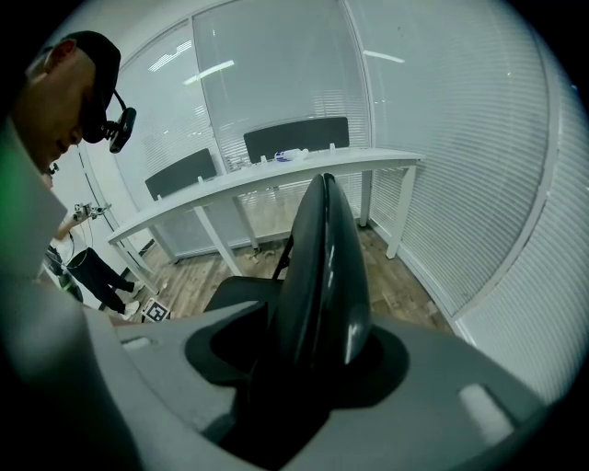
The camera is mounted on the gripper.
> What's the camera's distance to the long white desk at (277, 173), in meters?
around 0.528m
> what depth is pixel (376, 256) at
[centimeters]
around 101.2cm
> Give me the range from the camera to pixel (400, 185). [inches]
around 32.4in
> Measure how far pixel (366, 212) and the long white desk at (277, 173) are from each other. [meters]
around 1.111m
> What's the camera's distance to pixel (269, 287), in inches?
around 20.2in
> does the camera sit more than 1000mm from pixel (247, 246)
yes
